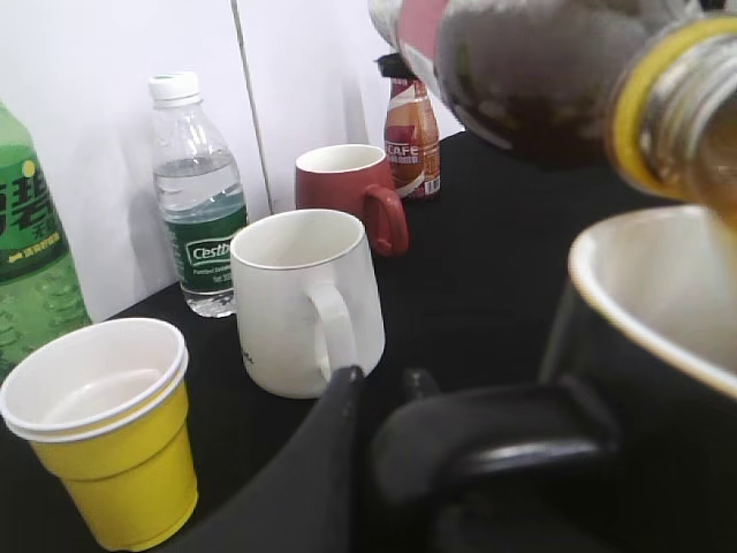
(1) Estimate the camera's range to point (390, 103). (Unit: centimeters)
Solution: about 58.0 cm
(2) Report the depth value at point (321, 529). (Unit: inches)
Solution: about 2.5 in
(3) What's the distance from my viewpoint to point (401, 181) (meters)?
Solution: about 0.581 m
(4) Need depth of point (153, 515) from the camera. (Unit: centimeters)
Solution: about 24.4 cm
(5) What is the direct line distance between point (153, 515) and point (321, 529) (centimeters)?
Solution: about 21.5 cm
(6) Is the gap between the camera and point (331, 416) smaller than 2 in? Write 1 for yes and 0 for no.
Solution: 0
